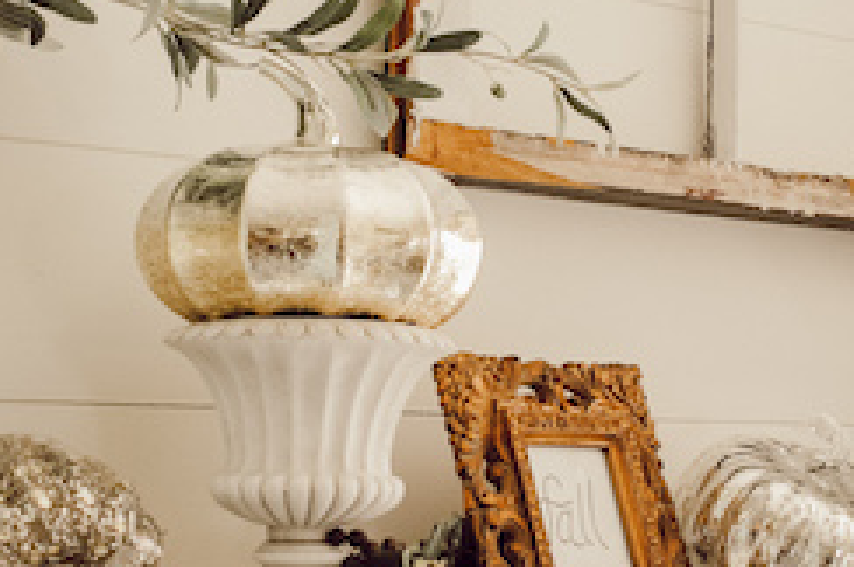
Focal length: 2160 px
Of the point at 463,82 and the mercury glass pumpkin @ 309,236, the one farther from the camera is the point at 463,82.
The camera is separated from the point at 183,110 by 135 centimetres.
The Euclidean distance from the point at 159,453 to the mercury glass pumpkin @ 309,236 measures 24 centimetres.
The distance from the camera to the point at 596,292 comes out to 151 centimetres.
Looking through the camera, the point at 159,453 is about 132 centimetres away.
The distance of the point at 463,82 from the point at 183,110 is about 20 centimetres.
